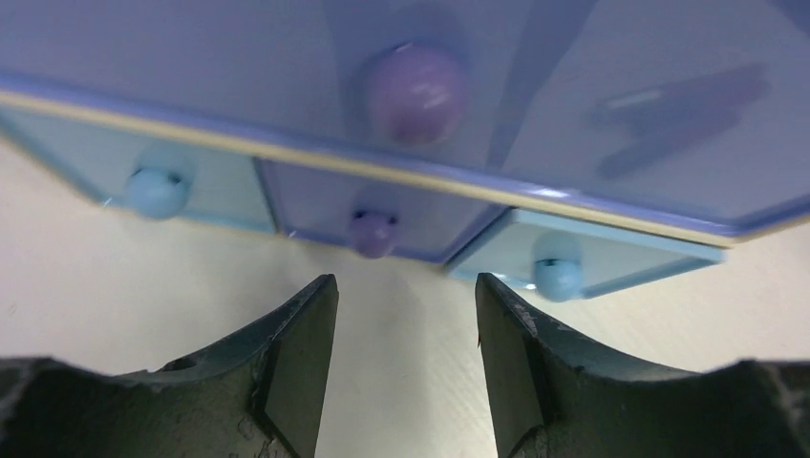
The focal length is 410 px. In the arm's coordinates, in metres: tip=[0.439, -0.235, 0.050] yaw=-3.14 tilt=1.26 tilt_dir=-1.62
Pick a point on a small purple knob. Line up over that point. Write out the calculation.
Small purple knob: at (373, 228)
Going straight down, the gripper lands at: (393, 302)
Offset right in the picture ~ -0.013 m
Offset up in the picture ~ 0.015 m
Picture right, in the arm's axes = (cos(yaw), sin(yaw)) = (cos(-3.14), sin(-3.14)) = (-1.000, -0.002)
Picture up, in the arm's axes = (-sin(yaw), cos(yaw)) = (0.002, -1.000)
Move = offset right * picture right + offset up * picture up = -0.013 * (-1.000, -0.002) + 0.015 * (0.002, -1.000) = (0.013, -0.015) m
New position = tip + move = (0.439, -0.235) + (0.013, -0.015) = (0.452, -0.250) m
Distance to move = sqrt(0.013**2 + (-0.015)**2) = 0.01985 m
Lined up already (within 0.02 m)? 0.01985 < 0.02, so yes
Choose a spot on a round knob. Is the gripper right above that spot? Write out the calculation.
Round knob: at (159, 190)
Going straight down, the gripper lands at: (393, 302)
Offset right in the picture ~ -0.083 m
Offset up in the picture ~ 0.023 m
Picture right, in the arm's axes = (cos(yaw), sin(yaw)) = (cos(-3.14), sin(-3.14)) = (-1.000, -0.002)
Picture up, in the arm's axes = (-sin(yaw), cos(yaw)) = (0.002, -1.000)
Move = offset right * picture right + offset up * picture up = -0.083 * (-1.000, -0.002) + 0.023 * (0.002, -1.000) = (0.083, -0.023) m
New position = tip + move = (0.439, -0.235) + (0.083, -0.023) = (0.522, -0.258) m
Distance to move = sqrt(0.083**2 + (-0.023)**2) = 0.086 m
Lined up (within 0.02 m)? 0.086 >= 0.02, so no
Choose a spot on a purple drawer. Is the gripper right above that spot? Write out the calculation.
Purple drawer: at (322, 199)
Going straight down, the gripper lands at: (393, 302)
Offset right in the picture ~ -0.031 m
Offset up in the picture ~ 0.023 m
Picture right, in the arm's axes = (cos(yaw), sin(yaw)) = (cos(-3.14), sin(-3.14)) = (-1.000, -0.002)
Picture up, in the arm's axes = (-sin(yaw), cos(yaw)) = (0.002, -1.000)
Move = offset right * picture right + offset up * picture up = -0.031 * (-1.000, -0.002) + 0.023 * (0.002, -1.000) = (0.031, -0.023) m
New position = tip + move = (0.439, -0.235) + (0.031, -0.023) = (0.470, -0.258) m
Distance to move = sqrt(0.031**2 + (-0.023)**2) = 0.039 m
Lined up (within 0.02 m)? 0.039 >= 0.02, so no
